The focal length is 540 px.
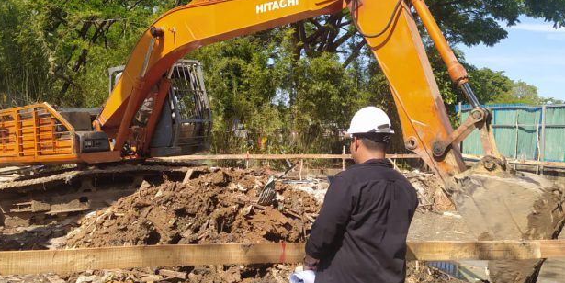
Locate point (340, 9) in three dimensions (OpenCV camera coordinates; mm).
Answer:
(700, -1598, 6538)

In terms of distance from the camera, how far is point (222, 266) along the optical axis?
6.67m

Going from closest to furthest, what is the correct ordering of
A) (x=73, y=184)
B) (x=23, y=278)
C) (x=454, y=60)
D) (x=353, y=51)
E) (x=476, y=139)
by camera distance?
(x=454, y=60) < (x=23, y=278) < (x=73, y=184) < (x=476, y=139) < (x=353, y=51)

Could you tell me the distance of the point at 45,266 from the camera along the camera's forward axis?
3.70 metres

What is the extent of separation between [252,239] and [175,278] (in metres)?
1.35

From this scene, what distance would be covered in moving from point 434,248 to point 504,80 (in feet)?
105

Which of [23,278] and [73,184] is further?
[73,184]

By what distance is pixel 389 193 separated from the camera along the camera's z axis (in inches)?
108

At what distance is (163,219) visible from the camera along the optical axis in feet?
24.6

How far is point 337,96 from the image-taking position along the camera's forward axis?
63.7ft

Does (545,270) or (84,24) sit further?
(84,24)

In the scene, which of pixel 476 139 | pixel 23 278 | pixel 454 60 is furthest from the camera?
pixel 476 139

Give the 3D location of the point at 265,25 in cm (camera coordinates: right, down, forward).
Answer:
(-24, -157, 723)

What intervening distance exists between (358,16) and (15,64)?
48.4 feet

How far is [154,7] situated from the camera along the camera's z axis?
22660mm

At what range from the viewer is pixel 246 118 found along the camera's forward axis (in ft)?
62.6

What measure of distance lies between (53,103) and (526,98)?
5137 centimetres

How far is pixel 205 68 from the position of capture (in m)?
18.6

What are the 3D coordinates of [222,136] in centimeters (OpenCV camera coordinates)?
(-209, -18, 1882)

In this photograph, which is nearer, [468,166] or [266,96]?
[468,166]

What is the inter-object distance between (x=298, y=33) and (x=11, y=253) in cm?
1957

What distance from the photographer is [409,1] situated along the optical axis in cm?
586

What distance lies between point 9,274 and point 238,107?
50.2 ft
